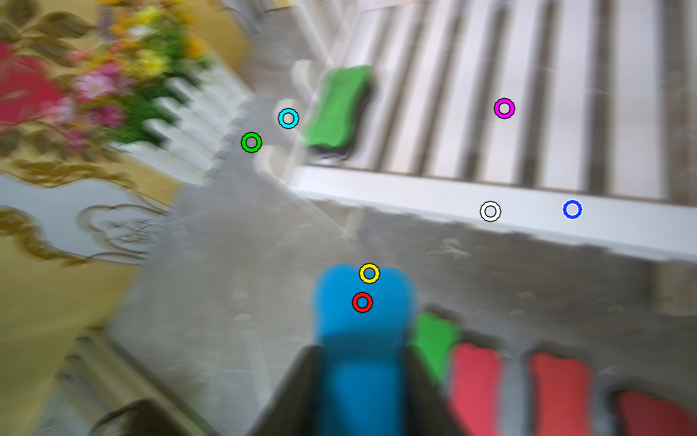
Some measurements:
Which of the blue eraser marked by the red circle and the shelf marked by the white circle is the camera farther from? the shelf
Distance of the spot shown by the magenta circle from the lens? 16.2 centimetres
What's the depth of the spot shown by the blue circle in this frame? 12.2 centimetres
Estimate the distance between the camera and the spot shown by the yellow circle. 10.1 centimetres
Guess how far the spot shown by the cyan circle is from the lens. 18.1 centimetres
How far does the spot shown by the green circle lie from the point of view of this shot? 44.2 centimetres
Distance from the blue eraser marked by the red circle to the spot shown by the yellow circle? 1.1 centimetres
